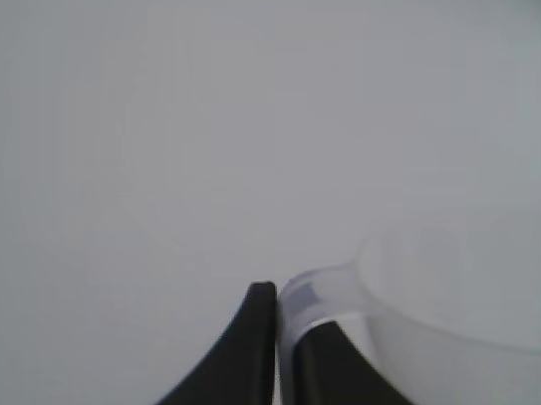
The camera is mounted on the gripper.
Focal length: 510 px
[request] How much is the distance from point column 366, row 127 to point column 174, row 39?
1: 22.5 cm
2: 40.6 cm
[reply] 1
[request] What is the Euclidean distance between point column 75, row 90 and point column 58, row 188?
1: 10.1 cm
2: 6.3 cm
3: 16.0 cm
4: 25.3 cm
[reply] 1
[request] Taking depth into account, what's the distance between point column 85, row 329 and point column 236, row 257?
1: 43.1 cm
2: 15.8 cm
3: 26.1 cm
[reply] 2
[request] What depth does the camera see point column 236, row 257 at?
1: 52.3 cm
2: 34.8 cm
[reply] 1
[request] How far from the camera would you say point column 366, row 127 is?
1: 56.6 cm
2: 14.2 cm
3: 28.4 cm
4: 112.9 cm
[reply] 1
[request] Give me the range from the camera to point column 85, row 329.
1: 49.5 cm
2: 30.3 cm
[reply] 1
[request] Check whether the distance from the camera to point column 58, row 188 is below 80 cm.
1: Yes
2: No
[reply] 1
